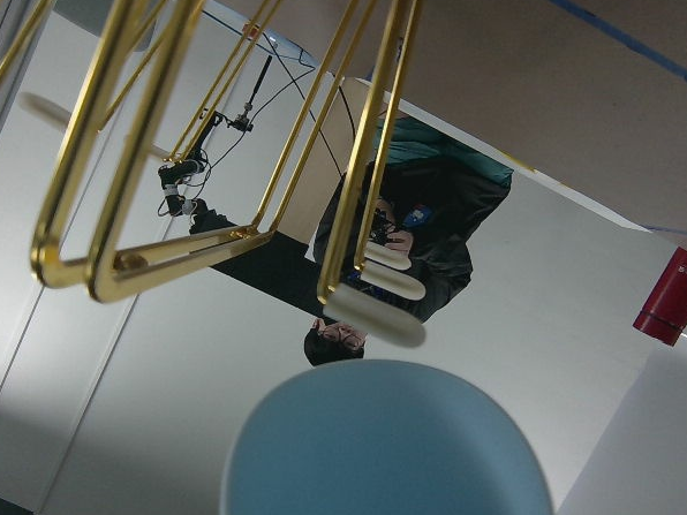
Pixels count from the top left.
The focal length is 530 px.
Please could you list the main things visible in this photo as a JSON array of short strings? ["gold wire bars with white tips", "rounded light blue object", "person in dark clothing", "black jointed device with cables", "red cylindrical object", "pale walls"]
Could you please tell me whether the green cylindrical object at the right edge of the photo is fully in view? The cylindrical object at the right edge is actually red, not green, and it is partly cut off by the edge of the photo.
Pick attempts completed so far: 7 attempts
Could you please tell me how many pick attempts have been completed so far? So far, 7 attempts have been completed.
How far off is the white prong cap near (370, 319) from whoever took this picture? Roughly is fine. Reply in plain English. The distance between the lens and the white prong cap near (370, 319) is 12 cm.
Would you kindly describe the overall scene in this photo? The view appears upside down, with gold-coloured wire bars tipped in white and a rounded light blue shape close to the camera. Behind them is a person with dark hair in dark clothing, along with a black jointed device with cables. The background is made up of pale walls, and a red cylindrical object is at the right edge.
